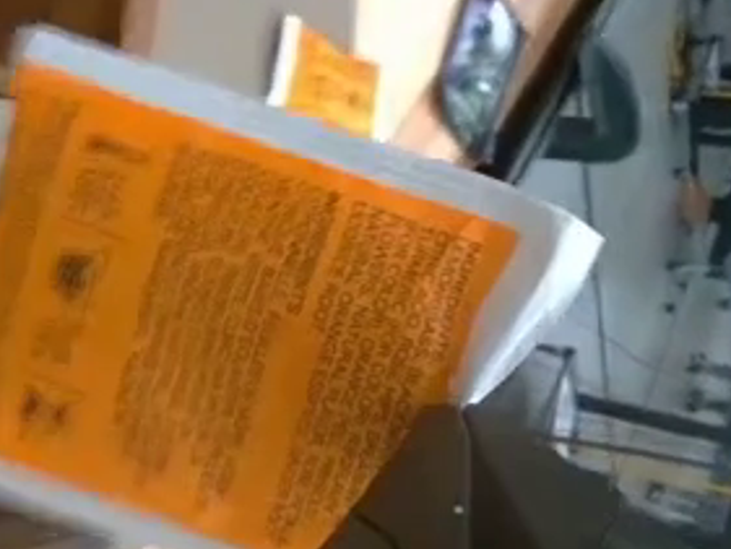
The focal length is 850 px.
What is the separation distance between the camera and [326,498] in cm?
10.8

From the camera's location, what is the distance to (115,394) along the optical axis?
11.1 cm

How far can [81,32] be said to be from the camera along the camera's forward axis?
0.537ft

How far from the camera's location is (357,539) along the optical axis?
69 millimetres

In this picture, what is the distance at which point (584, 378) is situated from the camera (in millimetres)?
3571

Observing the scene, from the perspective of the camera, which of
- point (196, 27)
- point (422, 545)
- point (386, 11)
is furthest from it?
point (386, 11)

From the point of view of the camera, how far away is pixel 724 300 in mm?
4280

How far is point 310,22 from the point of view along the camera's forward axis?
28.7cm

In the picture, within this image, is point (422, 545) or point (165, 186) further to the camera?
point (165, 186)

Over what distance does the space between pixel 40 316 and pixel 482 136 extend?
1.087 feet

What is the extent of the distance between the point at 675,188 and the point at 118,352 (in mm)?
4696

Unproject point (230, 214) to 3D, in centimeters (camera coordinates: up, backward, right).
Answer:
(0.8, -10.9, -1.7)

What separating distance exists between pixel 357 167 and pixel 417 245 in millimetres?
12

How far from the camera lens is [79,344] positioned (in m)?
0.112

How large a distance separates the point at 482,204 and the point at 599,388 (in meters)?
3.789

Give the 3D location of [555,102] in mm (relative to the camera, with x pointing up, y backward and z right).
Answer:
(93, -460, 104)

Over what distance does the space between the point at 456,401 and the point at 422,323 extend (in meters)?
0.011

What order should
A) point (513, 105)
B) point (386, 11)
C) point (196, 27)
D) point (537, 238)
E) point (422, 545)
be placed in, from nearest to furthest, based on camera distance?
1. point (422, 545)
2. point (537, 238)
3. point (196, 27)
4. point (386, 11)
5. point (513, 105)

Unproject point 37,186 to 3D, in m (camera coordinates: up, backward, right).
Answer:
(0.011, -0.111, -0.043)

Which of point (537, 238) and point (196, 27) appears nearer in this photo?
point (537, 238)

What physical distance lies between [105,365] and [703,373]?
14.930 ft

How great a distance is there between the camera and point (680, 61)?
4395mm

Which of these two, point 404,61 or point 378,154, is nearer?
point 378,154
